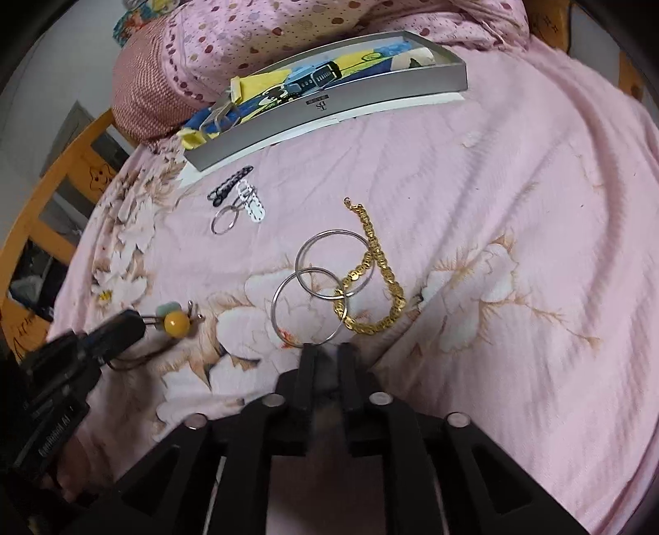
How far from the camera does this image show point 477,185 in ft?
0.404

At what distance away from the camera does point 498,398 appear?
0.262 ft

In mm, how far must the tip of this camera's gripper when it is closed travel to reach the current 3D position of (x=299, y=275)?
49

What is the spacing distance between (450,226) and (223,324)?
0.148 m

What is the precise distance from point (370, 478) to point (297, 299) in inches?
3.96

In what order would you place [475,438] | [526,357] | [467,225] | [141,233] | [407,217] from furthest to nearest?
[141,233] → [407,217] → [467,225] → [526,357] → [475,438]

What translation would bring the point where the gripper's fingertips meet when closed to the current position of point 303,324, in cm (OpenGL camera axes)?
(-1.2, 1.7, -0.4)

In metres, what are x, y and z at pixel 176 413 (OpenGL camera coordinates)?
(-0.100, -0.085, -0.133)

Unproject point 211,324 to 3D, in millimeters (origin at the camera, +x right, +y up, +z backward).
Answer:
(-76, -26, -157)

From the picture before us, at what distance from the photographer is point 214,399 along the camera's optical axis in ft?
0.421

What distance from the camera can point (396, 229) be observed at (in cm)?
13.7

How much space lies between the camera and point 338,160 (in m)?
0.183

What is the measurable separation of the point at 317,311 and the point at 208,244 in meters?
0.125

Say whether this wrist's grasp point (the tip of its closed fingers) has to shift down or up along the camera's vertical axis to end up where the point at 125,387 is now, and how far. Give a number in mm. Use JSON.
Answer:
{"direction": "down", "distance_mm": 54}

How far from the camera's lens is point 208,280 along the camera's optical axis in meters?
0.175

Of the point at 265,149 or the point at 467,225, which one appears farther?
the point at 265,149

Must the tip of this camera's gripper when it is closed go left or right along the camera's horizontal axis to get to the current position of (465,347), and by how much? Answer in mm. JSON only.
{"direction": "right", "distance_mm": 59}

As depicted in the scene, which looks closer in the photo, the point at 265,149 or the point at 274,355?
the point at 274,355

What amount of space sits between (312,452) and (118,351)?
0.415 ft

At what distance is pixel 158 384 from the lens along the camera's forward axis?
14.8 centimetres

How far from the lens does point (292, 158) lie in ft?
0.682

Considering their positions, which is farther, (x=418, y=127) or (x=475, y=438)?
(x=418, y=127)

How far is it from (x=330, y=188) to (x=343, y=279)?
0.075 metres

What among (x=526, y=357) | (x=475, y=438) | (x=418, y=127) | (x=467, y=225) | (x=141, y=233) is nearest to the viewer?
(x=475, y=438)

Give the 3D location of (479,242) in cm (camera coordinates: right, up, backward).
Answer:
(7.8, 2.2, -11.0)

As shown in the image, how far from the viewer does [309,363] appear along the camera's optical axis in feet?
0.325

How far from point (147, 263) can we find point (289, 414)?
0.245 m
